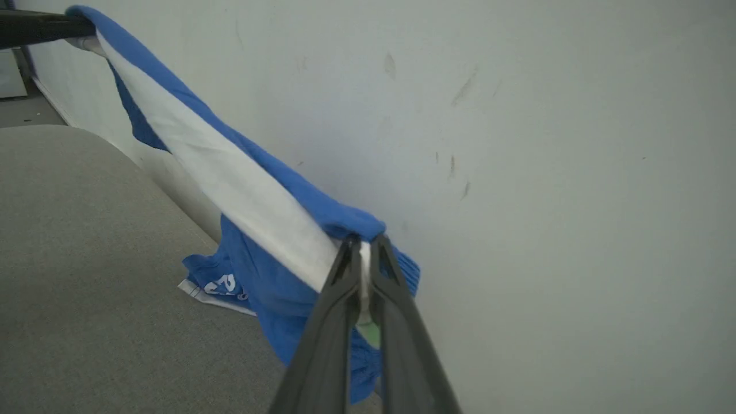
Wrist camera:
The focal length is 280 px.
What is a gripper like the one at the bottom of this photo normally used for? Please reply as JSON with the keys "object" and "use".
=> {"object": "gripper", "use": "grasping and holding things"}
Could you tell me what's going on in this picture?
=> A piece of blue and white fabric is stretched between a dark gripper's jaws and another dark tool at the upper left, in front of a pale, scuffed wall.
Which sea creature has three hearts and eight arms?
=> An octopus
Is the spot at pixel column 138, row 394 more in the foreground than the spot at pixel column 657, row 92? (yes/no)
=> no
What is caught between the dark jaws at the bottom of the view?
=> Blue and white fabric
